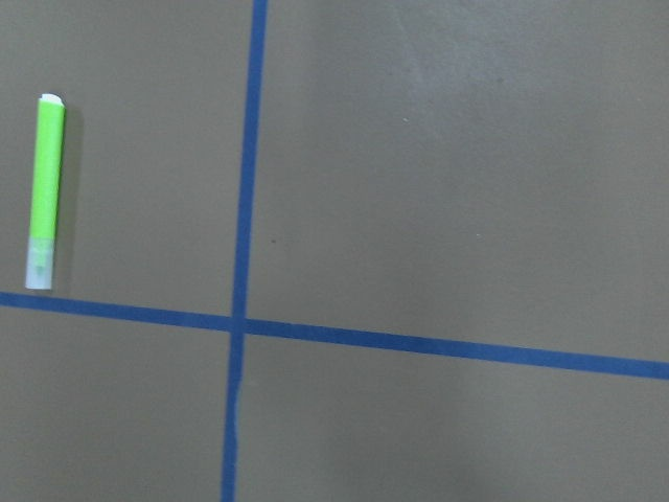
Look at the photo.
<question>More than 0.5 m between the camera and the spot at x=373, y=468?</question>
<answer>no</answer>
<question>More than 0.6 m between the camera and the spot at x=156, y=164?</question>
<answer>no</answer>
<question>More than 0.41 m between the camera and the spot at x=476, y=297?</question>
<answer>no</answer>
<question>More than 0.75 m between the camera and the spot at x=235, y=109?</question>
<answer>no</answer>
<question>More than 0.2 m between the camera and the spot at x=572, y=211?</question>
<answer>yes</answer>
